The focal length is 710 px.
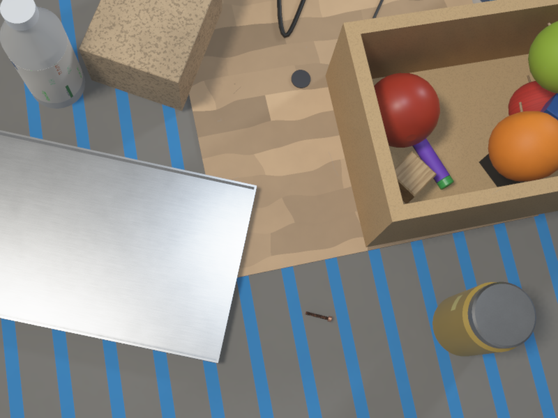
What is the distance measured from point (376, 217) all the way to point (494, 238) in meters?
0.16

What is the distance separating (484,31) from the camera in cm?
73.7

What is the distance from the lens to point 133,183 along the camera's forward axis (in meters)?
0.75

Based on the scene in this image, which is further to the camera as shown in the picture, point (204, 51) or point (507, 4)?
point (204, 51)

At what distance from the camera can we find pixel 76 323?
2.332ft

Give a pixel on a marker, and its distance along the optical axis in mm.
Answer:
[434, 164], 766 mm

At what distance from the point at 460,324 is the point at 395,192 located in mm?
135

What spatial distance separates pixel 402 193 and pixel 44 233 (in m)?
0.37

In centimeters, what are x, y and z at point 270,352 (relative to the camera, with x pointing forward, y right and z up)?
(72.5, -0.8, -14.6)

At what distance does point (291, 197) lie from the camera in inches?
30.07

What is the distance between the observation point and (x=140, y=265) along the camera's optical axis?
0.73 metres

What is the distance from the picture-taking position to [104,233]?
0.73m

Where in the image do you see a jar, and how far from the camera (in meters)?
(485, 320), 0.629 meters

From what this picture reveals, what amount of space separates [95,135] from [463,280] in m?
0.42

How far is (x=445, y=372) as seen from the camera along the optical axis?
28.91 inches

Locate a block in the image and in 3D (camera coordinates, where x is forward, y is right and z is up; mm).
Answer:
[412,176], at (740, 139, 34)

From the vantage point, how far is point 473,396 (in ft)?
2.40

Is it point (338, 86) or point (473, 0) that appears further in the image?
point (473, 0)

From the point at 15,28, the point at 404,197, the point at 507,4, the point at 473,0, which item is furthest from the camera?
the point at 473,0

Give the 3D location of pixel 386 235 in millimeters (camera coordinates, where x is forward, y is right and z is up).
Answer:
(711, 107, -27)

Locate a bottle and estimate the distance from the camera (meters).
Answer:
(41, 53), 0.657 meters
